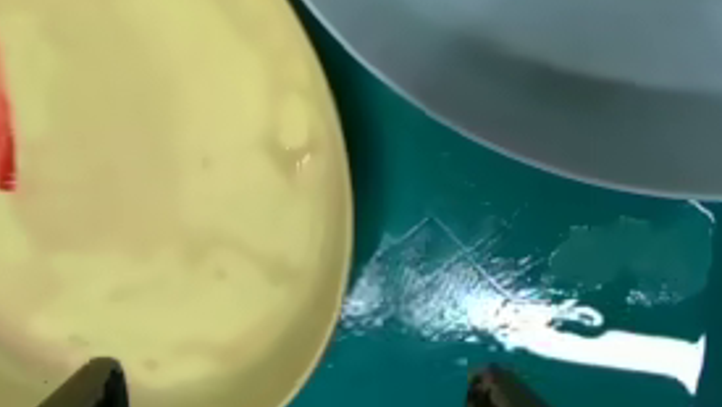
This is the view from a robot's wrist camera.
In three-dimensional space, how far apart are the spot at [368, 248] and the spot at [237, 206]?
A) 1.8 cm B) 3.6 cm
B
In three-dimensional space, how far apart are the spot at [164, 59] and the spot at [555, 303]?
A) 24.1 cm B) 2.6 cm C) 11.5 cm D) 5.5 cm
C
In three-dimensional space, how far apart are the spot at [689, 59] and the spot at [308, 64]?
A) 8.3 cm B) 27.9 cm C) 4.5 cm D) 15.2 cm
A
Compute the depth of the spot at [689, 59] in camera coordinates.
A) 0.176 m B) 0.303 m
A
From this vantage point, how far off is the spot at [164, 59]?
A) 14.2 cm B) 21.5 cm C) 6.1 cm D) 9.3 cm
B
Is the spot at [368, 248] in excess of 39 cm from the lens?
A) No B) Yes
A
